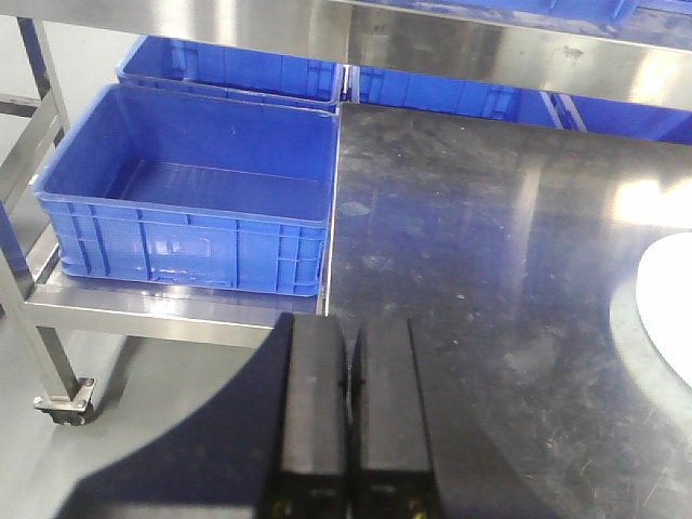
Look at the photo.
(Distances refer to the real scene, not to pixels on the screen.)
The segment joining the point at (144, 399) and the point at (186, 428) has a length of 118.1 cm.
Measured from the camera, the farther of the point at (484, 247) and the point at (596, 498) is the point at (484, 247).
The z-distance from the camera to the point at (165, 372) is 120.1 cm.
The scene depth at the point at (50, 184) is 78.6 cm.
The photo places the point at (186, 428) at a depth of 7.7 cm.
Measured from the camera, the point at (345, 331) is 34.5 cm away.
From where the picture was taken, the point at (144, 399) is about 115.0 cm away.
